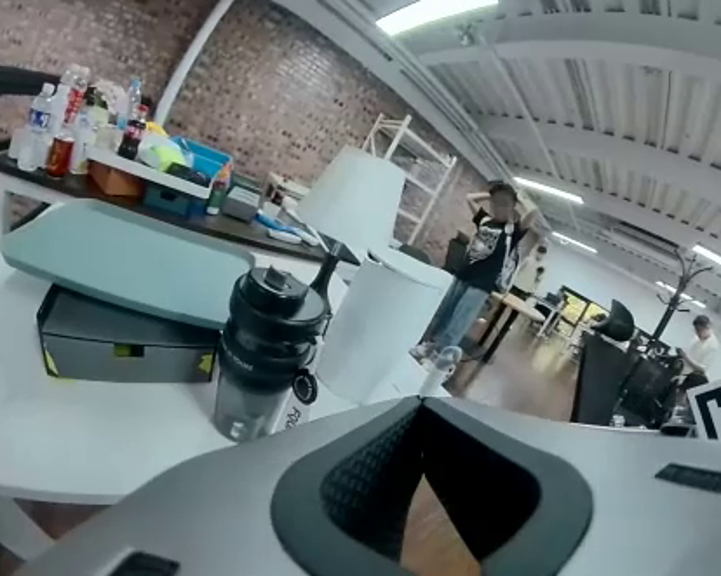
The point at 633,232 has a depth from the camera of 10ft.
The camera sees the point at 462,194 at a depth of 14ft.
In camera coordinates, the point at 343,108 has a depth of 9ft.
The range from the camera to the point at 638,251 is 9ft.
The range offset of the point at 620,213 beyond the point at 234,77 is 2ft.
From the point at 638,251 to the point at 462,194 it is 11ft.
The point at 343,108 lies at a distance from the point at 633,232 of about 16ft.
